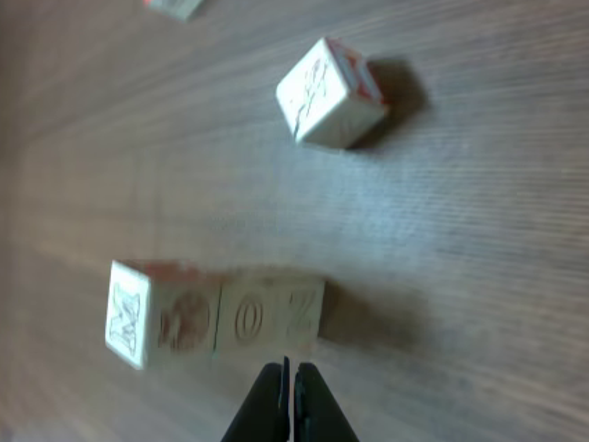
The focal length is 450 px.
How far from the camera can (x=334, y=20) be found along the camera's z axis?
0.698 ft

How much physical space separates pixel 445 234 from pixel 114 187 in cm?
29.1

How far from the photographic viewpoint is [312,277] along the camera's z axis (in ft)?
0.68

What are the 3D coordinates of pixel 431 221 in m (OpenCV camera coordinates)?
(0.053, 0.000, 0.175)

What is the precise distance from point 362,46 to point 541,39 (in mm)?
75

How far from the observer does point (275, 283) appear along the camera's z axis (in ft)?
0.61

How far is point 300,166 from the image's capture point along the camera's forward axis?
22.6 centimetres

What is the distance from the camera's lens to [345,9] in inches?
8.20

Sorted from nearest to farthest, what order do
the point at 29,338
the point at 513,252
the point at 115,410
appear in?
the point at 513,252, the point at 115,410, the point at 29,338

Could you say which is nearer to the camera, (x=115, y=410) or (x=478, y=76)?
(x=478, y=76)

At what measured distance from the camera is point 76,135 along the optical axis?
0.44 metres

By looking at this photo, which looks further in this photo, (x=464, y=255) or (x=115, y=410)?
(x=115, y=410)

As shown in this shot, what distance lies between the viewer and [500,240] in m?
0.16

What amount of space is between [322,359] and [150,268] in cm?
9.5

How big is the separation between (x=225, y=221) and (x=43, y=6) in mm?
456

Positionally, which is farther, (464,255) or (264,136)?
(264,136)

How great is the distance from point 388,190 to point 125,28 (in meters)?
0.30

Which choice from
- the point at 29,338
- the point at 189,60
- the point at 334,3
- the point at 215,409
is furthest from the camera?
the point at 29,338

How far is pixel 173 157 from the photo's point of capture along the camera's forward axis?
309 millimetres

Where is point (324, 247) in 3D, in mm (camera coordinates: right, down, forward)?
(14, 12, 212)

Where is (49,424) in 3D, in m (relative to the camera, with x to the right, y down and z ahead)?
(-0.255, 0.212, 0.463)

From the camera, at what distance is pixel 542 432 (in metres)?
0.15

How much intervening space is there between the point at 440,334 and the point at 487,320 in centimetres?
1.9
